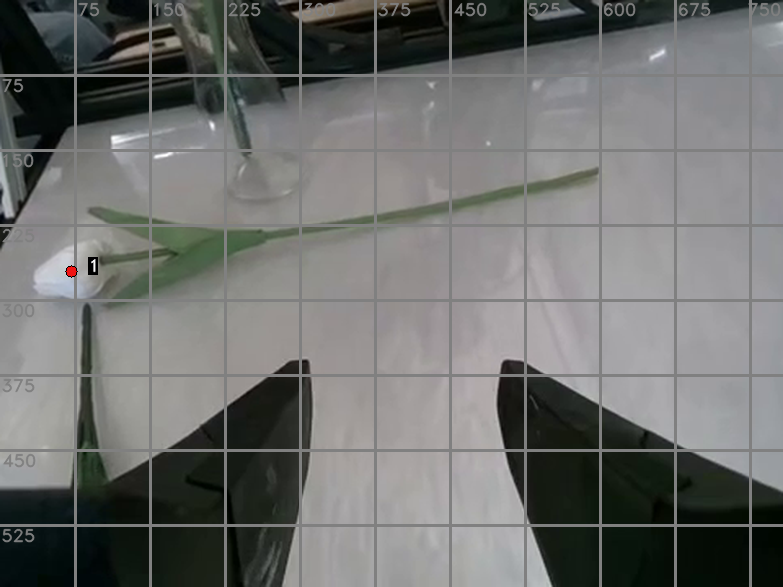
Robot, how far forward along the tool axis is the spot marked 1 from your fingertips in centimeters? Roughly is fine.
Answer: 18 cm
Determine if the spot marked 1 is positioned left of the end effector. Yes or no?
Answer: yes
